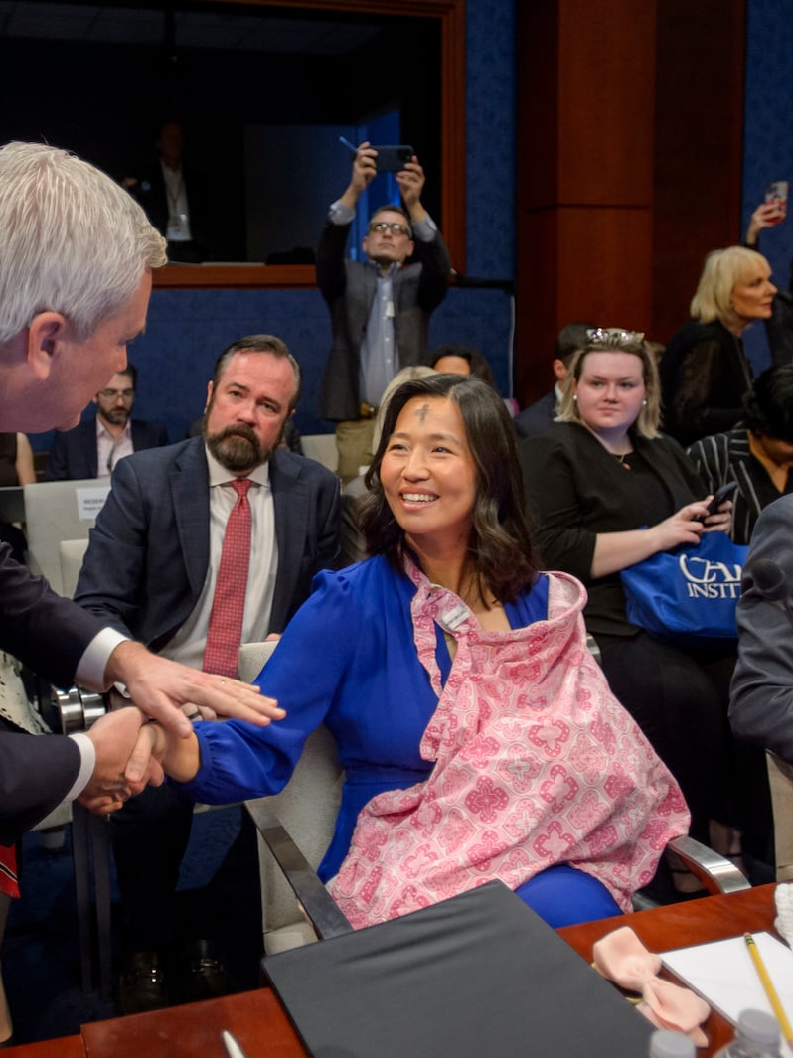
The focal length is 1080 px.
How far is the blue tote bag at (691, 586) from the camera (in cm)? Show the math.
Opposite edges: (620, 578), (741, 578)
Actual span ~ 31.6 cm
Span in the image = 741 - 620 = 121 px
Distance = focal length * actual span / span in the image = 1080 * 31.6 / 121 = 282.0 cm
